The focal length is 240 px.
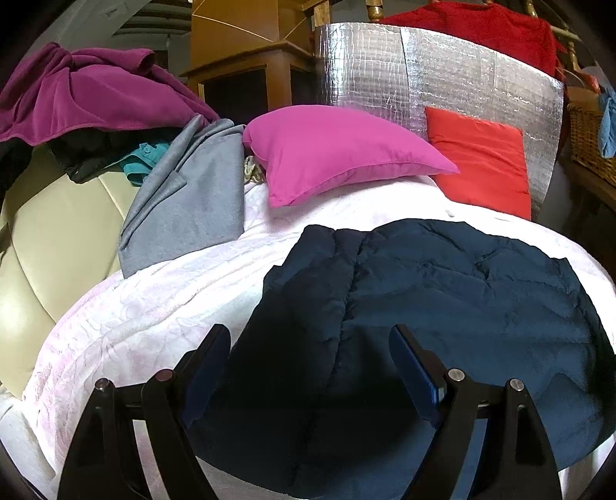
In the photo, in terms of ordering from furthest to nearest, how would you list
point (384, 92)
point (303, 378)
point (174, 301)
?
point (384, 92), point (174, 301), point (303, 378)

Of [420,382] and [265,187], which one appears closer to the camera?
[420,382]

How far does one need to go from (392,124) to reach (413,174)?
11.7cm

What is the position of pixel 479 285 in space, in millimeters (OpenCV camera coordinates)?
(157, 21, 174)

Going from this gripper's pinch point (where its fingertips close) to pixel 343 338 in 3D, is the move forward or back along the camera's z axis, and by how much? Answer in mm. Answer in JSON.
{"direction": "forward", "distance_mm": 36}

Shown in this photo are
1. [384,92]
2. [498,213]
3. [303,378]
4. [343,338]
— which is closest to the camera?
[303,378]

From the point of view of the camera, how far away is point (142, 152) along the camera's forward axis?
36.5 cm

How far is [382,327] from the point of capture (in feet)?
0.56

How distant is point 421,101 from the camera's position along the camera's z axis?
63.0 cm

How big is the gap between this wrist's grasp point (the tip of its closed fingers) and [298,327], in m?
0.05

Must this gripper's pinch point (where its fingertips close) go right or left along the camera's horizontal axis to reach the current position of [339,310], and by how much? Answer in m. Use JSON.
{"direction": "right", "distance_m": 0.026}

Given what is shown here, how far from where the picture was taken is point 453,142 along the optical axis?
23.15 inches

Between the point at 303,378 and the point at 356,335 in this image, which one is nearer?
the point at 303,378

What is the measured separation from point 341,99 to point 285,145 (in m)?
0.60

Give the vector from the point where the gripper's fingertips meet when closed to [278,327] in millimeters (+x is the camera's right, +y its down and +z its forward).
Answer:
(-21, 14, 44)

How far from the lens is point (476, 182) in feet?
1.78

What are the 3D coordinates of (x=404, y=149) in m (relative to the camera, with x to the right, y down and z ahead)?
(0.175, -0.203, 0.364)

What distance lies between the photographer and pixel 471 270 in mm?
198

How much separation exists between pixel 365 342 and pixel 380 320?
2.5cm

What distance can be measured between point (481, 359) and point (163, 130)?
25.49 inches

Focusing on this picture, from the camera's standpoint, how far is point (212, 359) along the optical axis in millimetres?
89

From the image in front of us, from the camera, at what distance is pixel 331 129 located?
357 mm

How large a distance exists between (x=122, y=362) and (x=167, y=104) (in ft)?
1.66

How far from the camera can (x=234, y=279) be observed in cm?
30.7

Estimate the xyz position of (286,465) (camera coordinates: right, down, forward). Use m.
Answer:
(-0.011, 0.107, 0.090)

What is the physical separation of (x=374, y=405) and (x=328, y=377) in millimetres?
36

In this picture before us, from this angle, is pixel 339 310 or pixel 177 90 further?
pixel 177 90
